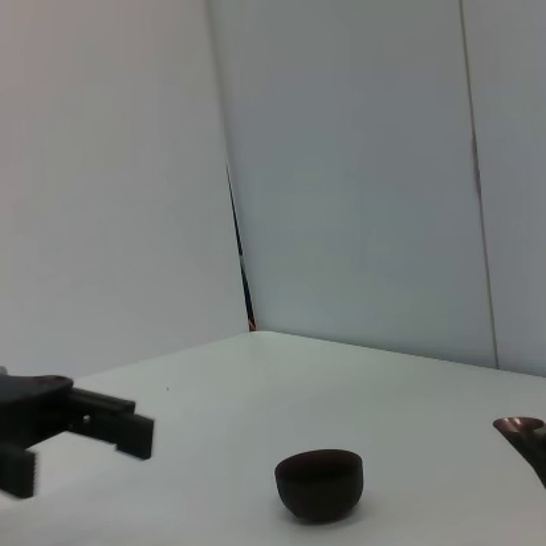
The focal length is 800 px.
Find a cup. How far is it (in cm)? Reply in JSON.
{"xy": [320, 484], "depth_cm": 44.4}
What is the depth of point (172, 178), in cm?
92.6
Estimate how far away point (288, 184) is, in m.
0.889
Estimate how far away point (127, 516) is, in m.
0.506
